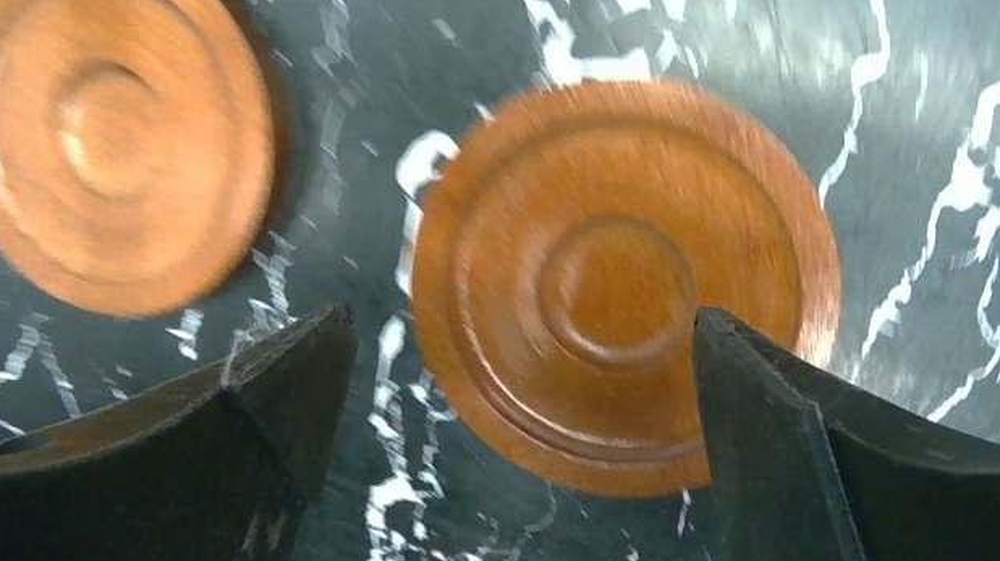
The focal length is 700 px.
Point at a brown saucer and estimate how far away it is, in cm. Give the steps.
Position in the image: (622, 206)
Endpoints: (471, 428), (764, 128)
Size in the image = √((764 - 471)² + (428 - 128)²) = 419 px
True size ≈ 10.9 cm
Distance from the camera = focal length · true size / size in the image = 700 · 10.9 / 419 = 18.2 cm
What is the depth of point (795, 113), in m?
0.17
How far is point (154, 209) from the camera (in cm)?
20.5
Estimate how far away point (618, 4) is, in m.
0.18
